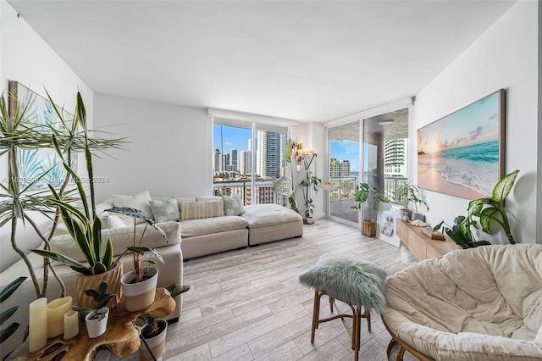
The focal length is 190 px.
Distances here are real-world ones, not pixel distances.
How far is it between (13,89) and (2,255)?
1.23 metres

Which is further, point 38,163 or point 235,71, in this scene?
point 235,71

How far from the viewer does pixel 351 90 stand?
9.67 feet

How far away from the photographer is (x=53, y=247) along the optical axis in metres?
1.32

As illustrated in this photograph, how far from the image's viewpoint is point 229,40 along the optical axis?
5.96ft

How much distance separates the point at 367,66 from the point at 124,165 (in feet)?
13.0

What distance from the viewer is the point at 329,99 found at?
3346 millimetres

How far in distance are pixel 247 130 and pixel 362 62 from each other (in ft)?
9.03

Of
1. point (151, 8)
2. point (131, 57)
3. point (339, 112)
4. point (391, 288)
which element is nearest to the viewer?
point (391, 288)

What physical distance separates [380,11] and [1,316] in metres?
2.88

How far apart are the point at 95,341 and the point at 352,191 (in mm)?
4536

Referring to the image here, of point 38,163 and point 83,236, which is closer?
point 83,236

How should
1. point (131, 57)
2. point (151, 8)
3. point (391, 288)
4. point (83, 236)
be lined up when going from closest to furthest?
1. point (83, 236)
2. point (391, 288)
3. point (151, 8)
4. point (131, 57)

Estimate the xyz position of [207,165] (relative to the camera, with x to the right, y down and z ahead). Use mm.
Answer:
(-1311, -308, 3975)

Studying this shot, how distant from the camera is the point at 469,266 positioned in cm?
135

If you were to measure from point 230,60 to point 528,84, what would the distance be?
253 centimetres

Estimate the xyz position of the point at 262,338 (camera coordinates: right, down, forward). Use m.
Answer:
(-0.06, 1.21, 1.47)

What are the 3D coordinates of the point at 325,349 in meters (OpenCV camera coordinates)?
(0.40, 1.23, 1.39)

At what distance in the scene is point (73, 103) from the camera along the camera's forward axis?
2449 mm

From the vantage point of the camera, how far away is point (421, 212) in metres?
2.89

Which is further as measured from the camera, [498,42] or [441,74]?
[441,74]

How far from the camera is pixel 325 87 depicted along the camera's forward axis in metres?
2.86

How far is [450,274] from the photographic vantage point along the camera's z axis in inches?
53.0
